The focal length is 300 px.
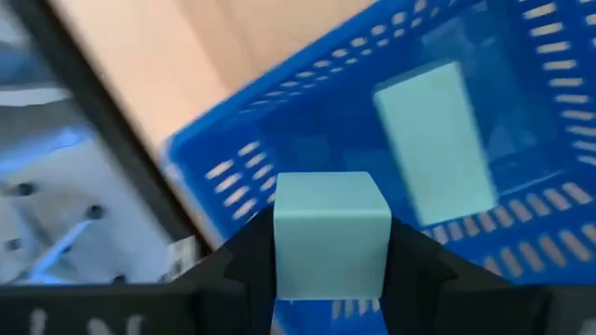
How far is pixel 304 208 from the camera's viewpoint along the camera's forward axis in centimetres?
7.9

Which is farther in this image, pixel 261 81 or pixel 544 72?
pixel 544 72

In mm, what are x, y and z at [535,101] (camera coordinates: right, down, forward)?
(111, -29, 138)

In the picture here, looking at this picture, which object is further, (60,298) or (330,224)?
(330,224)

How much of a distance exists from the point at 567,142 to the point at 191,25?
200 mm

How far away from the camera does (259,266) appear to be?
0.210 feet

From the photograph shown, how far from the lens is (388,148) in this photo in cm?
16.3

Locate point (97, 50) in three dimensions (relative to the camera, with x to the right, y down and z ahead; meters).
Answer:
(-0.128, -0.073, 0.191)

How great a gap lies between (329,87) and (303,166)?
0.158 feet

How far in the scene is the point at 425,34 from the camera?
14.0 centimetres

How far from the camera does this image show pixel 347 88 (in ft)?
0.515

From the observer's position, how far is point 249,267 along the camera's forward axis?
0.062m

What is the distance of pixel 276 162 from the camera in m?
0.183

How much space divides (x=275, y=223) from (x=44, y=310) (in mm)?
52

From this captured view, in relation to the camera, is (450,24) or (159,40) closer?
(450,24)

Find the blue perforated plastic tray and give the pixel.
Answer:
(307, 140)

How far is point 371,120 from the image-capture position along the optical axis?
160mm

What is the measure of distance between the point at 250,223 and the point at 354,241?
0.096ft

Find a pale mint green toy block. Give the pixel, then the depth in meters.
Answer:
[331, 236], 0.080 meters
